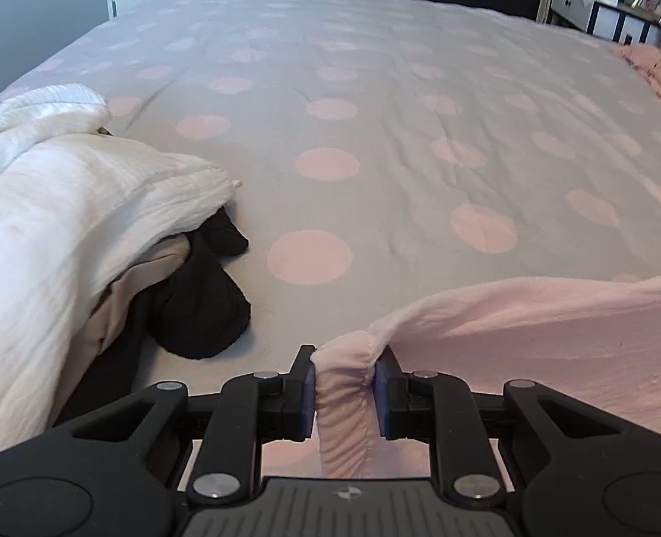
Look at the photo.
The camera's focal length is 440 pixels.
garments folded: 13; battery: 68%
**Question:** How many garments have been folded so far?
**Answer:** 13 garments

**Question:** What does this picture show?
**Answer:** A black gripper is holding a piece of light pink fabric over a bed, with a pile of white, black and beige cloth items on the left.

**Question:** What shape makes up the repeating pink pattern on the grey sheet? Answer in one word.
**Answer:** Dots

**Question:** What distance is there between the point at (620, 453) and the bed at (376, 104)? Tell me briefly.
**Answer:** approx 60.4 cm

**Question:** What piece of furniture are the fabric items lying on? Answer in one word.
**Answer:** Bed

